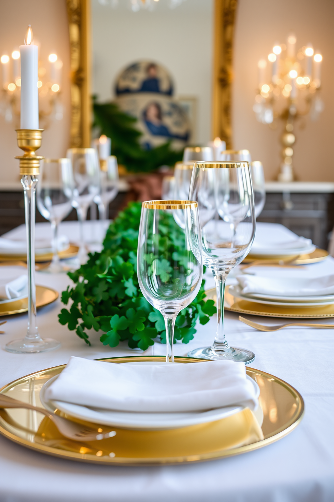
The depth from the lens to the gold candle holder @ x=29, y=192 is 109.6 centimetres.
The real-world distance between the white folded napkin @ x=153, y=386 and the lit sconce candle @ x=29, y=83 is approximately 44.7 centimetres.
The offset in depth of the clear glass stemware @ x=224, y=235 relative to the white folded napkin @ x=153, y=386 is 15.1 centimetres.
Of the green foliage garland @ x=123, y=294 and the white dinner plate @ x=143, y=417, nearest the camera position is the white dinner plate.
